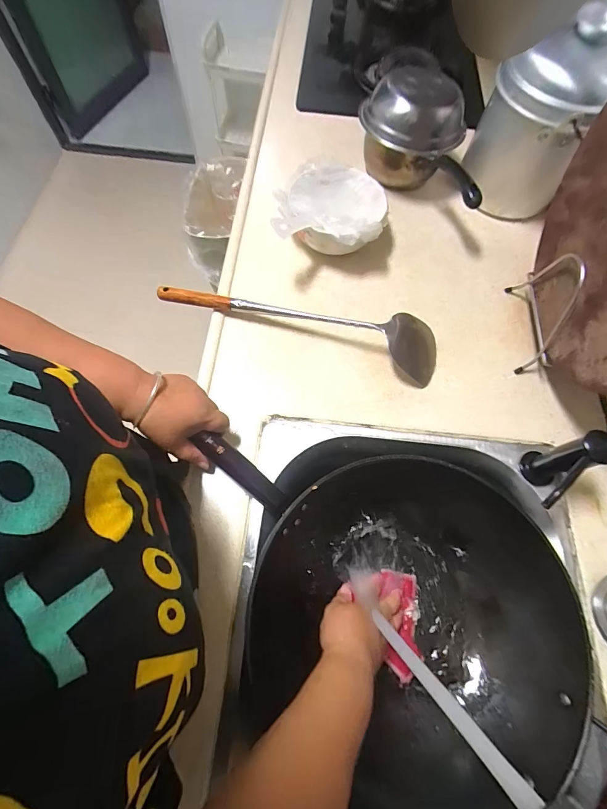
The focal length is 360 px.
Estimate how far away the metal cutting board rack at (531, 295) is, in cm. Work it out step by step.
Endpoints: (576, 254), (514, 374)
Physical size ≈ 19.1 cm
Apparent size = √((576 − 514)² + (374 − 254)²) = 135 px
Distance = focal length × physical size / apparent size = 360 × 19.1 / 135 = 50.9 cm
